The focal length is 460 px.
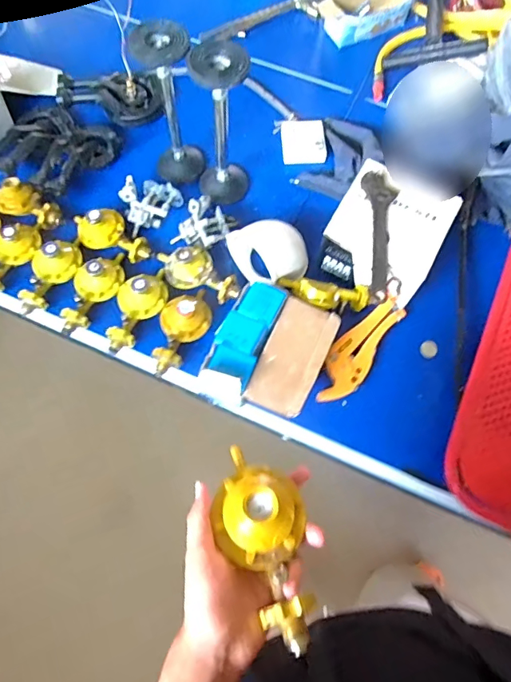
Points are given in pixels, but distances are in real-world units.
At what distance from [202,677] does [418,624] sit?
30.2 cm

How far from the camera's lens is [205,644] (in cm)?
35.3

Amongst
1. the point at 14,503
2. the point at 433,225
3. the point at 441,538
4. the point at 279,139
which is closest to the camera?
the point at 433,225

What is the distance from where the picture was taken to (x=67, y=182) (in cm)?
88.6

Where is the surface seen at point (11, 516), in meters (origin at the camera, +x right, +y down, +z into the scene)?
(-0.986, 0.708, 1.846)

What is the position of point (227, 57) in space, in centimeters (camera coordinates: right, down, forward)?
(-4.3, -43.4, 69.8)

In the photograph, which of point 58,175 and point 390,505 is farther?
point 390,505

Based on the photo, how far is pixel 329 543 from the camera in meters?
1.44

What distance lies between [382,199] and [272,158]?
30.4 cm

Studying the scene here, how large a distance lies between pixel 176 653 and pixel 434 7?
135.1cm

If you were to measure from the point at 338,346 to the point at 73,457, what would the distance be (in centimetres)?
164.2

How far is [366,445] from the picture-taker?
0.75m

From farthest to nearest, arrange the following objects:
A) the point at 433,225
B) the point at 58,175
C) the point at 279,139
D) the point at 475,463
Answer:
1. the point at 279,139
2. the point at 58,175
3. the point at 433,225
4. the point at 475,463

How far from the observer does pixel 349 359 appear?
766 mm

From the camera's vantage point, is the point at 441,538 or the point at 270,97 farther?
the point at 441,538

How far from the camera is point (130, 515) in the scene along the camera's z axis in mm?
1964

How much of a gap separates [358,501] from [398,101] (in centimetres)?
112.1

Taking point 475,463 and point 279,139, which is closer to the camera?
point 475,463

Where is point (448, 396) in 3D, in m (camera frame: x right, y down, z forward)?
(0.333, 0.096, 0.790)

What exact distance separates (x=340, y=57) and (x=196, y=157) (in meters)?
0.50

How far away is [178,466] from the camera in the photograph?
2.10 m

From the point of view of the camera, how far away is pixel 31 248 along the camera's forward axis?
33.18 inches

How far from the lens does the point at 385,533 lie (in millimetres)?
1395
